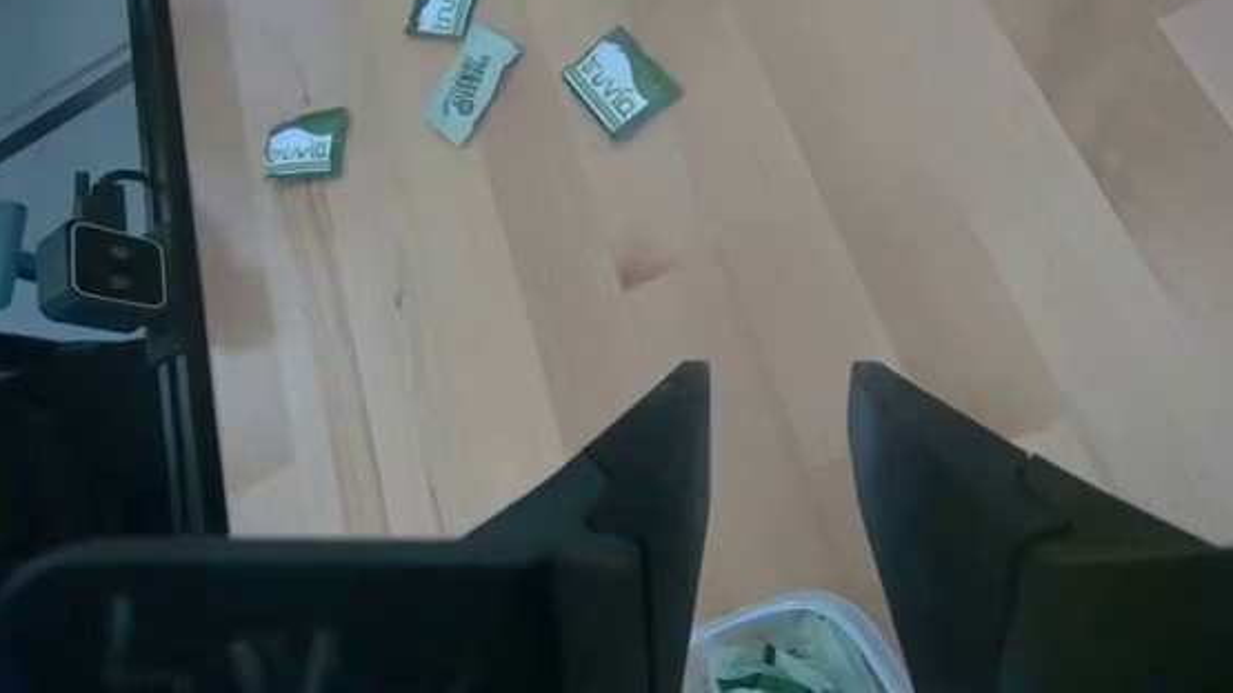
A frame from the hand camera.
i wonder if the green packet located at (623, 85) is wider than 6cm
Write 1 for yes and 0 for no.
0
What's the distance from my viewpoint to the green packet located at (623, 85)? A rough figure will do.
Close to 34cm.
